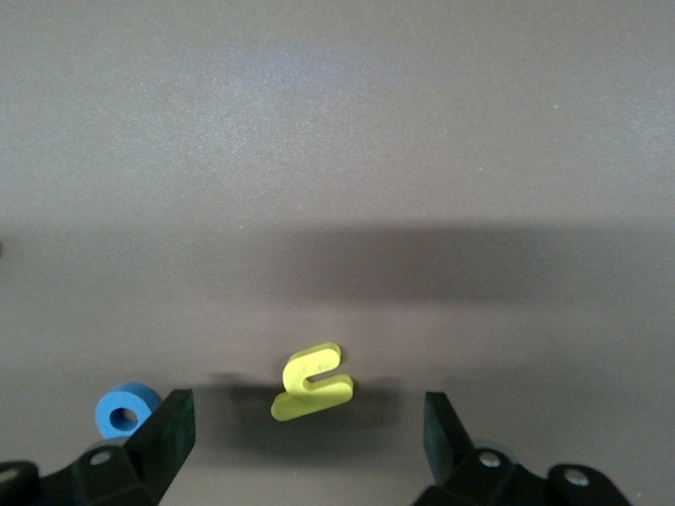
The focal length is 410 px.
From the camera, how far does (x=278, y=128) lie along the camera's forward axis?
151 millimetres

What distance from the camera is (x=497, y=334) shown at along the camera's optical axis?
15.8cm

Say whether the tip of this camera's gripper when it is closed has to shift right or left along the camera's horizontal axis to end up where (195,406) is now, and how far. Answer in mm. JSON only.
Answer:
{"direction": "left", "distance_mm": 49}

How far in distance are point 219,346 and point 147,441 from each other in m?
0.052

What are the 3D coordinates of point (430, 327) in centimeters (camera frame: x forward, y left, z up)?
(15.9, -3.5, -2.8)

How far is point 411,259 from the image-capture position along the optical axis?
6.13 inches

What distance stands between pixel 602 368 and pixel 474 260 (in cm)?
6.7

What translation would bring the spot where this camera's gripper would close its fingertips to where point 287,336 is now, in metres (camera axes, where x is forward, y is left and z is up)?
(-0.001, 0.010, 0.027)

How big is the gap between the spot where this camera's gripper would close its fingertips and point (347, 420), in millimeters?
16

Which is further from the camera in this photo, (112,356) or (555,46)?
(112,356)

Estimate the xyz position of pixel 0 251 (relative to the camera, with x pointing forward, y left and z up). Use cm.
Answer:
(16.3, 13.7, 0.1)

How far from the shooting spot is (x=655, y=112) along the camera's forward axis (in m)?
0.143

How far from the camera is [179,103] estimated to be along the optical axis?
5.96 inches

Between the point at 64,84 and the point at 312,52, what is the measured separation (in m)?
0.094

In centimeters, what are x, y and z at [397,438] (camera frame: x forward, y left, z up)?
(16.7, -2.3, -7.5)

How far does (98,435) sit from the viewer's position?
6.83 inches

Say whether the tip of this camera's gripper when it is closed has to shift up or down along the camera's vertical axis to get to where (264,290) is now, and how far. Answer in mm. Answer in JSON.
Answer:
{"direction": "up", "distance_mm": 46}

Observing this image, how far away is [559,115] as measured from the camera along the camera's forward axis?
0.477 feet

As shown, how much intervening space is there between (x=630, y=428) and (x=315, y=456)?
0.416 ft

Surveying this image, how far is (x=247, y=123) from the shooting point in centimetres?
15.1

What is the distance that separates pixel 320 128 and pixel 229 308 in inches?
3.08

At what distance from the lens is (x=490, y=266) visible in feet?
0.507

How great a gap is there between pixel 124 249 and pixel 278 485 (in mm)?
117

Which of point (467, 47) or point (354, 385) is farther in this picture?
point (354, 385)
